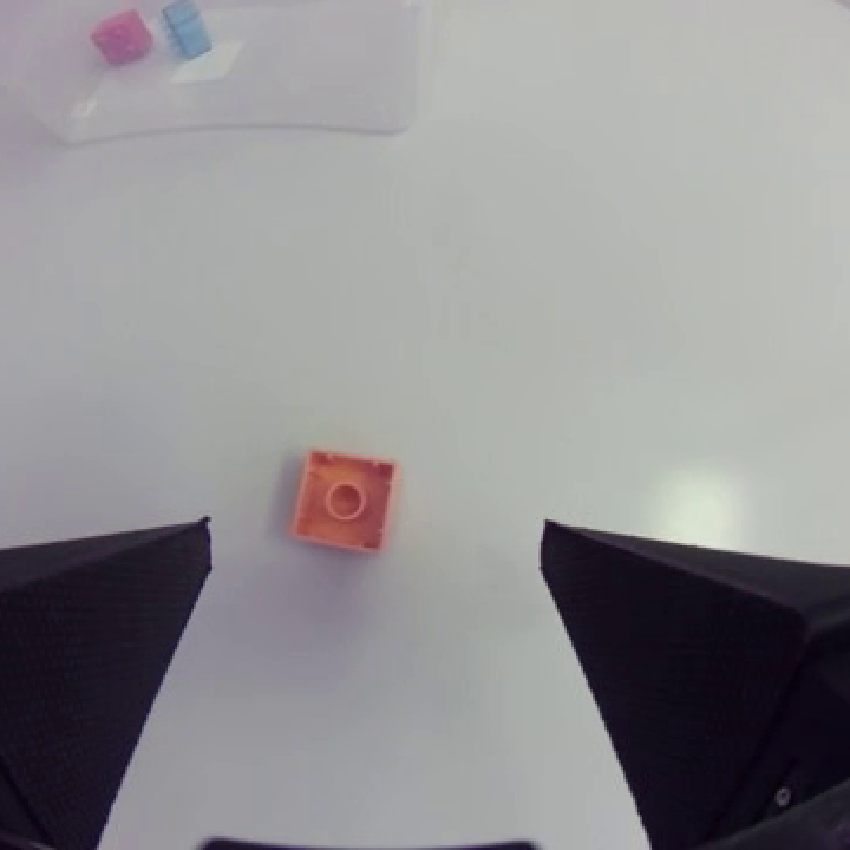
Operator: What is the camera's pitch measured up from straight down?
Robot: roughly 13 degrees
